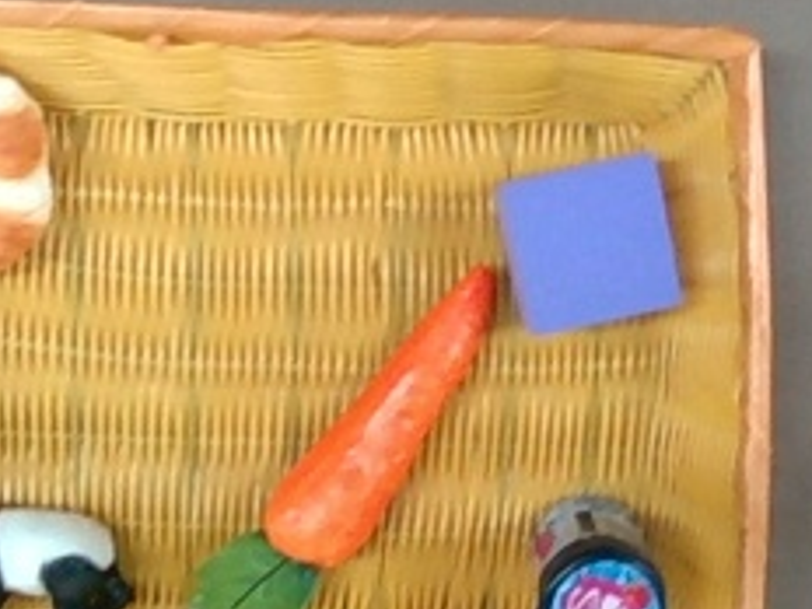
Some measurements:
(1) Take the panda as the reference point: in the frame, is the blue block at pixel (x=582, y=225) up or down from it?
[a] up
[b] down
Solution: a
(2) If the panda were picked up and set down at the blue block at pixel (x=582, y=225), which way would it have moved across the image: left or right?
[a] left
[b] right
Solution: b
(3) Suppose the fingers open to 1.1 inches. Is the blue block at pixel (x=582, y=225) too wide to slip between them?
[a] No
[b] Yes
Solution: b
